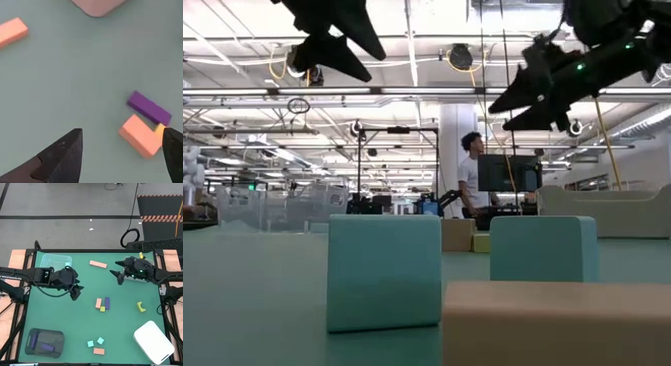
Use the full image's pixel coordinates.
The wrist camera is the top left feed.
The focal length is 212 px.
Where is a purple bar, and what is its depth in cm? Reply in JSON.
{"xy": [149, 107], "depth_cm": 34.9}
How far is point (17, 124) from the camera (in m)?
0.302
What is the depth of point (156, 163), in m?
0.326
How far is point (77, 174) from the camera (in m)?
0.092
